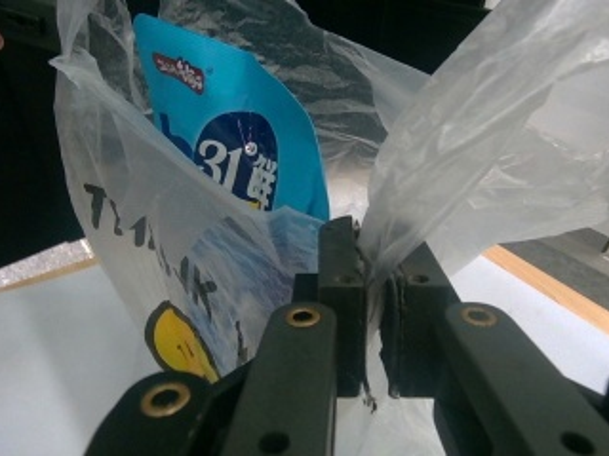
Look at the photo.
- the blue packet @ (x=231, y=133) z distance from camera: 19cm.
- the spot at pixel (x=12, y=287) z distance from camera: 42cm.
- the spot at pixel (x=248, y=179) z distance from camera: 19cm.
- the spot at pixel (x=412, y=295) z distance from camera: 8cm.
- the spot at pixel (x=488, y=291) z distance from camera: 43cm.
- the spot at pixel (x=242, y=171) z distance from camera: 19cm.
